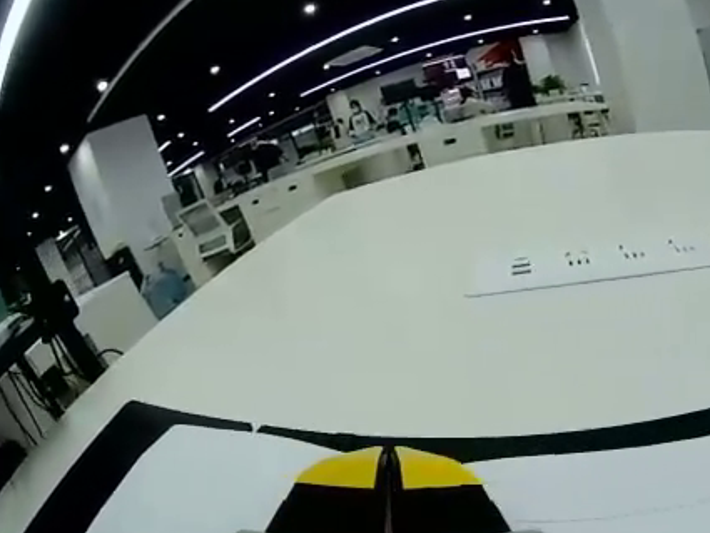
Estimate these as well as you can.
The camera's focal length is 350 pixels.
The range from the camera to point 410,425 is 14.1 cm.
Comparing how far point 253,276 and point 126,383 are from the camera, the farther is point 253,276.
Measured in 3D, the distance from point 253,276 to point 460,192 is 31.3 cm.
Along the camera's viewing axis, point 92,159 is 332.5 cm out.
Looking at point 146,398 and point 460,192, what sits nearer the lens is point 146,398.
The distance between the lens and point 473,151 is 189.8 cm.
